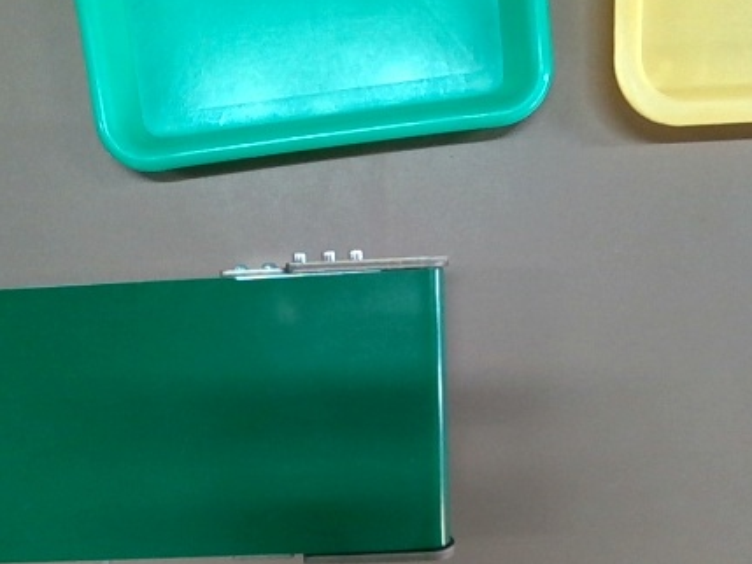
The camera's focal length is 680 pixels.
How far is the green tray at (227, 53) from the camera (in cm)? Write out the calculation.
Physical size ≈ 25.3 cm
Edges: (86, 59), (551, 59)
Size in pixels = 551 - 86 = 465 px
Depth = focal length * physical size / size in pixels = 680 * 25.3 / 465 = 37.0 cm
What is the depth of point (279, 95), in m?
0.393
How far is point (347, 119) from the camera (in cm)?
38.3
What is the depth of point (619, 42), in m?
0.359
